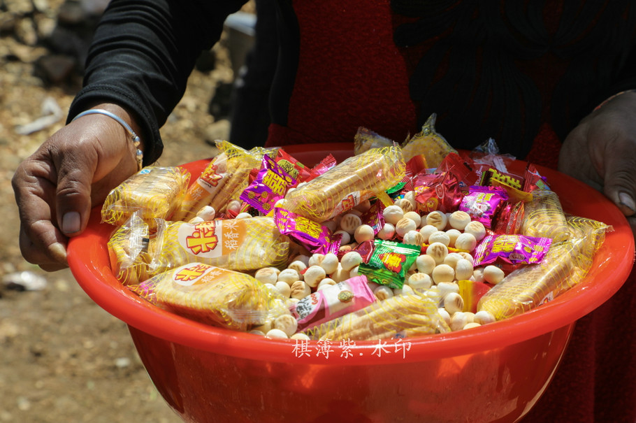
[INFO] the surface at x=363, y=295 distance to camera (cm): 59
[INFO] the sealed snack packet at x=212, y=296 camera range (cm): 56
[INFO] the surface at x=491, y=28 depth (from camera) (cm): 75
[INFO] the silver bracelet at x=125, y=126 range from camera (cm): 71
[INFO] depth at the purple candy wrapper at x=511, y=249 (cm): 63
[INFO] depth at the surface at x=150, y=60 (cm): 77
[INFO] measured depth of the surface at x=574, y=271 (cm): 62
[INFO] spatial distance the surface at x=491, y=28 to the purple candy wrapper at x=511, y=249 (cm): 22
